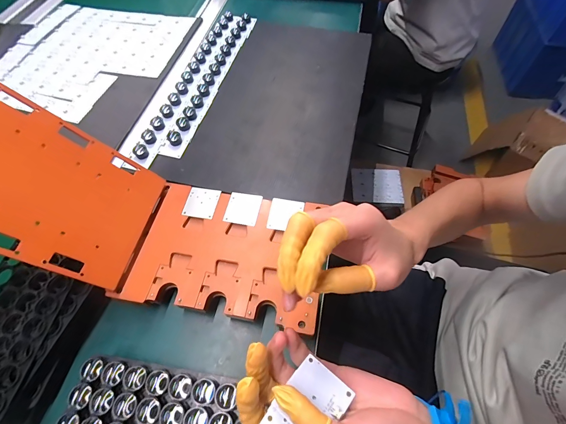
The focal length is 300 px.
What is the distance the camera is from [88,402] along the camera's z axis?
0.28 meters

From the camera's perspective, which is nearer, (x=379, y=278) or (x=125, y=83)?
(x=379, y=278)

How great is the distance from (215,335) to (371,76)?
99.3 cm

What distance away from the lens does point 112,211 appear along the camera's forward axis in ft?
1.19

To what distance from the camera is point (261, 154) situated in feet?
1.62

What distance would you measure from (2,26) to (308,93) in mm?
750

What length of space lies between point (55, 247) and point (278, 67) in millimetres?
489

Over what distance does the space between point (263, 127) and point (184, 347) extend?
1.197ft

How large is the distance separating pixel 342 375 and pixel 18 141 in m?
0.39

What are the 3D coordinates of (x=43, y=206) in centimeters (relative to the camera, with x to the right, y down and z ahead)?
(-25.4, -0.6, 31.4)

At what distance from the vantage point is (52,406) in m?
0.33

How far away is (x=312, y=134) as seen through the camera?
511mm

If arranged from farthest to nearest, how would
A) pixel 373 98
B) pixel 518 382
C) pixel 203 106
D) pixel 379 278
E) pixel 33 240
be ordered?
pixel 373 98 > pixel 203 106 > pixel 518 382 > pixel 33 240 > pixel 379 278

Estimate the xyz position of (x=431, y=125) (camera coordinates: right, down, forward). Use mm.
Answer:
(743, -432, 1492)

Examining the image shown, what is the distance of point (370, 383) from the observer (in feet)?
0.80

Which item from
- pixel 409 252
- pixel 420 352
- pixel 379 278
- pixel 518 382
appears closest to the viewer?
pixel 379 278

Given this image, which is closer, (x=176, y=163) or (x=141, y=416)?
(x=141, y=416)

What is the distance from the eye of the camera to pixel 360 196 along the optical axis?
104.8cm

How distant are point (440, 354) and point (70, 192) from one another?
54.9cm

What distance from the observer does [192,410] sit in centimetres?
28.0

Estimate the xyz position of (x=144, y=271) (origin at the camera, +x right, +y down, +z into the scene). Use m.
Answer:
(-0.172, 0.074, 0.369)

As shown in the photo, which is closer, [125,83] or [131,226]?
[131,226]

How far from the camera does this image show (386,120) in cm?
151.3
